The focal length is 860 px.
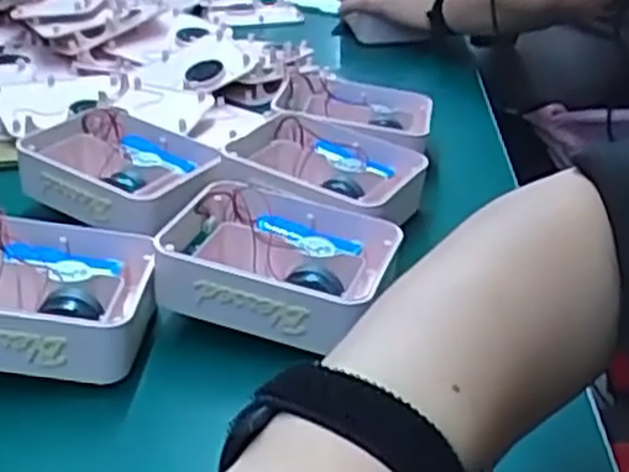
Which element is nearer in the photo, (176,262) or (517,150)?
(176,262)

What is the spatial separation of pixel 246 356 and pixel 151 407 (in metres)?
0.058

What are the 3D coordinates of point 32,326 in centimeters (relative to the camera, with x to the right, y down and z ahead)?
(-14.2, 4.6, 43.0)

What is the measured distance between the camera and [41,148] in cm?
60.6

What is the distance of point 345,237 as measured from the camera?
20.52 inches

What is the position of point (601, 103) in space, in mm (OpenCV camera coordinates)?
(296, -137, 884)

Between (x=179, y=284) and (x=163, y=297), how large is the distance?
0.015 metres

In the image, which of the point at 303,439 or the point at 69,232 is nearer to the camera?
the point at 303,439

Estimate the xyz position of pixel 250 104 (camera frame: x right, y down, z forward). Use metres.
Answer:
(-0.064, -0.130, 0.846)

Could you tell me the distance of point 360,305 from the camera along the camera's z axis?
1.464ft

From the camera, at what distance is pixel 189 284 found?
47.1 cm

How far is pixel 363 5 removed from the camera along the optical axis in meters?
0.972

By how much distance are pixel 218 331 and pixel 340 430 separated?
27.8 cm

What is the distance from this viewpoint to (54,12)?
36.07 inches

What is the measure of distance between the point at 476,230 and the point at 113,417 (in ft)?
0.759

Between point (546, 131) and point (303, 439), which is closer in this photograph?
point (303, 439)

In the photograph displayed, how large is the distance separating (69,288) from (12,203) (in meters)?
0.287

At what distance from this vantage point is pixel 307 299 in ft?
1.476

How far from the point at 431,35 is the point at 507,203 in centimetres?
61.5

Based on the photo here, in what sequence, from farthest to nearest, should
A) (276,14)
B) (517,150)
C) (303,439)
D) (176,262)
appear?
1. (276,14)
2. (517,150)
3. (176,262)
4. (303,439)

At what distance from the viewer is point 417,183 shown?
59.1 cm

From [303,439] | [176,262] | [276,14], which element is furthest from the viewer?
[276,14]

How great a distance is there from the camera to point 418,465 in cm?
20.8
